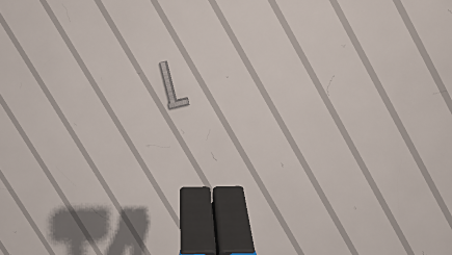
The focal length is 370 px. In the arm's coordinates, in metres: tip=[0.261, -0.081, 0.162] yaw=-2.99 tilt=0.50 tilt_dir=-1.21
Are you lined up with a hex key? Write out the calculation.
Hex key: at (170, 88)
Spot straight below the gripper: (218, 116)
Offset right in the picture ≈ -0.047 m
Offset up in the picture ≈ 0.027 m
Picture right, in the arm's axes = (cos(yaw), sin(yaw)) = (cos(-2.99), sin(-2.99)) = (-0.989, -0.151)
Picture up, in the arm's axes = (-sin(yaw), cos(yaw)) = (0.151, -0.989)
Move = offset right * picture right + offset up * picture up = -0.047 * (-0.989, -0.151) + 0.027 * (0.151, -0.989) = (0.051, -0.020) m
New position = tip + move = (0.261, -0.081) + (0.051, -0.020) = (0.312, -0.101) m
Length of the move = sqrt(0.051^2 + (-0.020)^2) = 0.055 m
Lined up (within 0.02 m)? 0.055 >= 0.02, so no
